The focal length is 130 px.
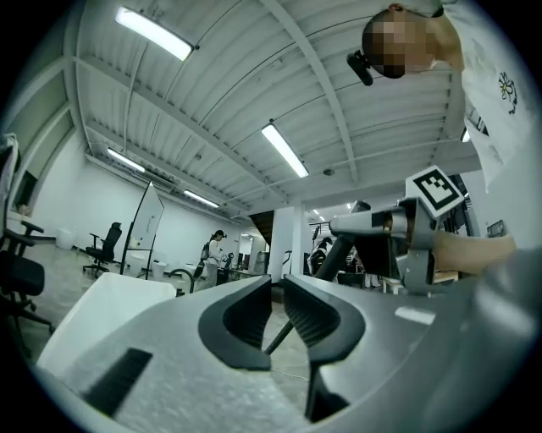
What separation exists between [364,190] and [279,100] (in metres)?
2.626

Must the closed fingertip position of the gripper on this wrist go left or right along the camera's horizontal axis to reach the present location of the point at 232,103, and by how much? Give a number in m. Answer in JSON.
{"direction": "left", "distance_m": 0.603}

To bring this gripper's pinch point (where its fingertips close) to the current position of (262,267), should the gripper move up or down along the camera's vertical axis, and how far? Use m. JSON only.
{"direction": "down", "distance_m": 1.971}

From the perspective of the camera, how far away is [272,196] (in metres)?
3.863

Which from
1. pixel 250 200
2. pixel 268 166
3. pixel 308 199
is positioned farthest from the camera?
pixel 250 200

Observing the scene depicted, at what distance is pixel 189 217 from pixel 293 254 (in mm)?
3860

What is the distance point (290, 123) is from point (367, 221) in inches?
81.42

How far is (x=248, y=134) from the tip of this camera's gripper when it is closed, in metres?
2.323

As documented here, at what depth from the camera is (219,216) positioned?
4831mm

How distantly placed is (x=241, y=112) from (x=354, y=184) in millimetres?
2719

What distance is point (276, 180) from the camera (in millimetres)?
3096

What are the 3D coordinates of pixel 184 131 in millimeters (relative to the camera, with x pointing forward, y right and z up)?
(1792, -1650, 1513)

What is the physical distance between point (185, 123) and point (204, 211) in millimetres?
3463

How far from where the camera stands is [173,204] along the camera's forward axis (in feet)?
12.284

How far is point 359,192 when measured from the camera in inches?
108.69

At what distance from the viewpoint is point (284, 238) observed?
388.8cm

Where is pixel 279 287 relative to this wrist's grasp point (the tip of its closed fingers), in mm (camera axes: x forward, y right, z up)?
(3080, 123, -1949)

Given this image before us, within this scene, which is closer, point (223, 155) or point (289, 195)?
point (223, 155)

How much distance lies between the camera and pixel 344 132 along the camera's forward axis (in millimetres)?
1529

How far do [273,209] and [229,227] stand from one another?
8.589 feet

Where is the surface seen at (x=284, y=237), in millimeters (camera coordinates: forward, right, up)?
(3891, 280, -704)

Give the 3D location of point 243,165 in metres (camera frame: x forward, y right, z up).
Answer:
(2.439, -0.635, 0.992)

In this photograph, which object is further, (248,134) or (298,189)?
(298,189)

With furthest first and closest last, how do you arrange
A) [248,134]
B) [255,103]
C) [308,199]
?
[308,199] > [248,134] > [255,103]

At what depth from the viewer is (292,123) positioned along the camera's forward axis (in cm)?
166.9

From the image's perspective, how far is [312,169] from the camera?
2.602m

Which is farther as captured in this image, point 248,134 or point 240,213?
point 240,213
